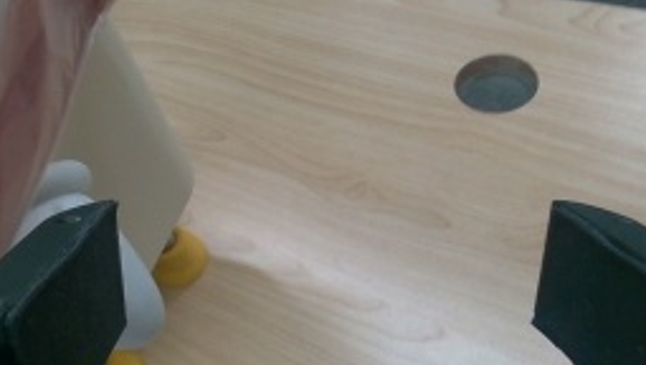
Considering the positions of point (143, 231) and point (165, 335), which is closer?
point (143, 231)

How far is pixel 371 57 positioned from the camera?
0.395m

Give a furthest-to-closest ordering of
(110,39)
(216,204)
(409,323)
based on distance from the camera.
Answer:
(216,204), (409,323), (110,39)

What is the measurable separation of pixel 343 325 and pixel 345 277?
0.090 feet

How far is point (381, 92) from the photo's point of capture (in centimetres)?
37.4

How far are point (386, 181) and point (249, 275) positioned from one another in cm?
9.8

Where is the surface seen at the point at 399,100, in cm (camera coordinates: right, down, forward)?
(4.9, -5.4, 36.7)

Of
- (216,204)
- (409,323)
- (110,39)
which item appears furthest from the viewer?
(216,204)

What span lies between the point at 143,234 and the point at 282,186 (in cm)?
12.1

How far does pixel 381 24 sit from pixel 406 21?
0.018 meters

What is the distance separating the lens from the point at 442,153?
13.26 inches

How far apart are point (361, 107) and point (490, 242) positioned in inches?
4.94

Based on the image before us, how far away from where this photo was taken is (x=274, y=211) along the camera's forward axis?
33.8 cm

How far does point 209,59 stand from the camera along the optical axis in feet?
1.412

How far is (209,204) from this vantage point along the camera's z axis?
351 millimetres

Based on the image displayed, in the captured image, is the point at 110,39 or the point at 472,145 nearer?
the point at 110,39

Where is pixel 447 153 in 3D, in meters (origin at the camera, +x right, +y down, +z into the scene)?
(0.074, -0.017, 0.336)

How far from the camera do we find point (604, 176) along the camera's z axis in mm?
307

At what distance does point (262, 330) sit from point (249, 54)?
220 millimetres

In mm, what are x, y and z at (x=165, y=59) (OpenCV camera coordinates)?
(-128, -99, 441)

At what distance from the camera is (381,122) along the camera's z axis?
14.16 inches

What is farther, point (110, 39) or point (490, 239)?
point (490, 239)

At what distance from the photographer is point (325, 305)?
0.297m
